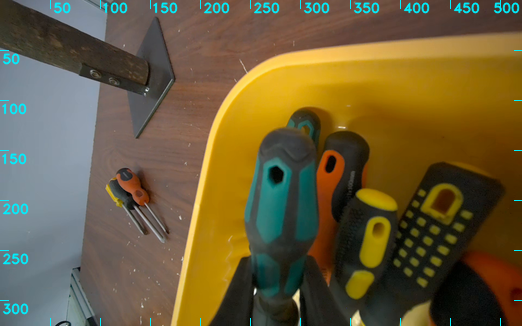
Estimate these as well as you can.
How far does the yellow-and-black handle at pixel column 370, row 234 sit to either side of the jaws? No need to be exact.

right by 4 cm

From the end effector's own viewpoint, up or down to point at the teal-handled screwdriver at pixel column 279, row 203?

up

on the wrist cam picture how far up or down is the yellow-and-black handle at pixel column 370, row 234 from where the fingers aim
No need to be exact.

up by 2 cm

